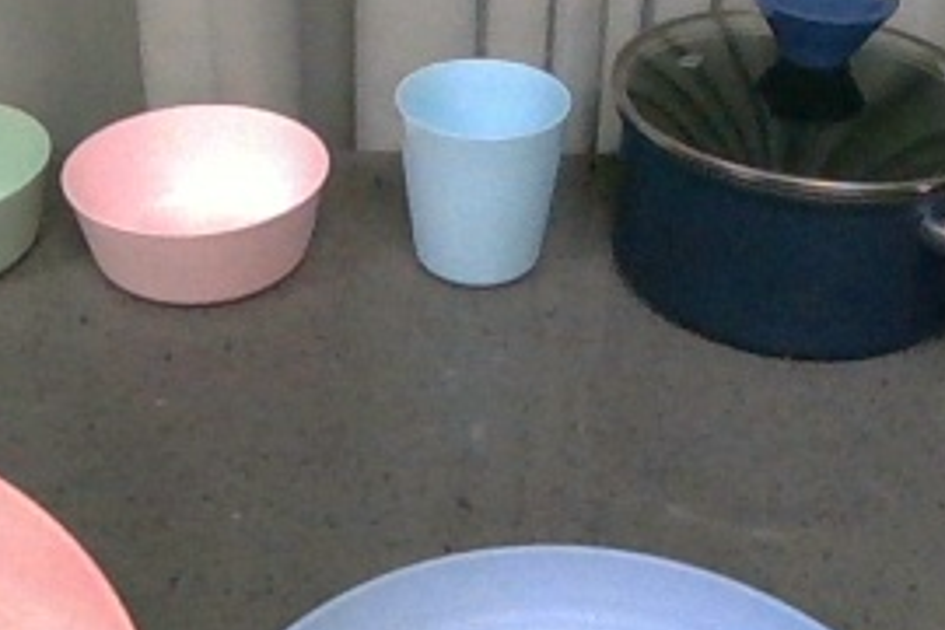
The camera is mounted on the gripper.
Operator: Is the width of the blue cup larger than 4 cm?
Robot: Yes.
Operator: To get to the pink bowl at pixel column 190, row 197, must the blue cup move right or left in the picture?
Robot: left
